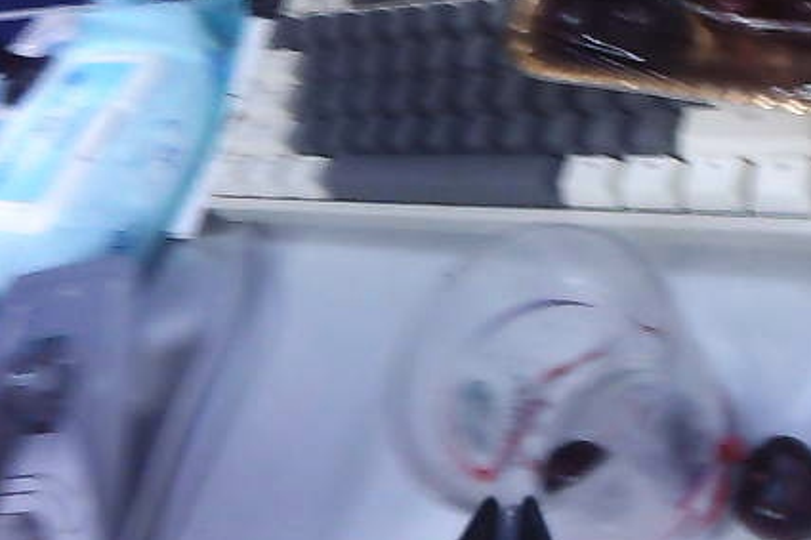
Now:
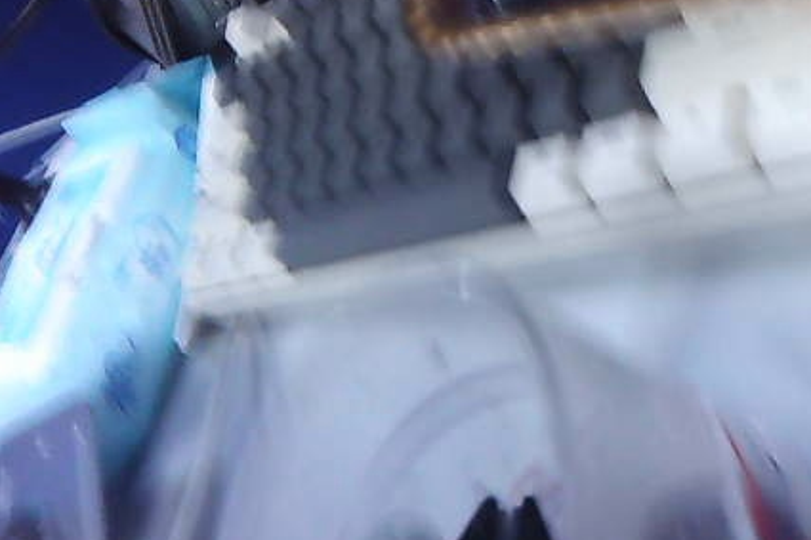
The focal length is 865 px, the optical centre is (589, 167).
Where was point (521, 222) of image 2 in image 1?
[563, 209]
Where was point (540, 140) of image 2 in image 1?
[589, 155]
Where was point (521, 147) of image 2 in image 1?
[571, 157]
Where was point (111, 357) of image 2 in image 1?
[113, 230]
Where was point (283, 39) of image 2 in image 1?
[347, 11]
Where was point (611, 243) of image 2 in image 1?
[624, 238]
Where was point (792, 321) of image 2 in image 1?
[737, 316]
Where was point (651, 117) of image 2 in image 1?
[680, 162]
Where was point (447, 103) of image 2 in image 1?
[510, 108]
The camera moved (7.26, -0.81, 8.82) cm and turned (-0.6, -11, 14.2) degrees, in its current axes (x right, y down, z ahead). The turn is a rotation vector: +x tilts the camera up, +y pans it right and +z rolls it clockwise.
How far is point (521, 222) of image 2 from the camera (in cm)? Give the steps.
Match in image 1: (563, 209)
Lens distortion: small
With the camera's turn undone = (563, 209) rotated by (0.6, 11, -14.2) degrees = (739, 185)
Shift in x = 739 - 521 = 218 px
Pixels from centre = 739 - 589 = 150 px
Depth = (focal length * move right - pixels from centre * move ahead) / shift = (865 * 7.26 - 150 * 8.82) / 218 = (6279.9 - 1323) / 218 = 4956.9 / 218 = 22.7 cm
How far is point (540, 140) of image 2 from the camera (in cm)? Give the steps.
Match in image 1: (589, 155)
Lens distortion: small
With the camera's turn undone = (589, 155) rotated by (0.6, 11, -14.2) degrees = (751, 125)
Shift in x = 751 - 540 = 211 px
Pixels from centre = 751 - 589 = 162 px
Depth = (focal length * move right - pixels from centre * move ahead) / shift = (865 * 7.26 - 162 * 8.82) / 211 = (6279.9 - 1428.84) / 211 = 4851.06 / 211 = 23.0 cm
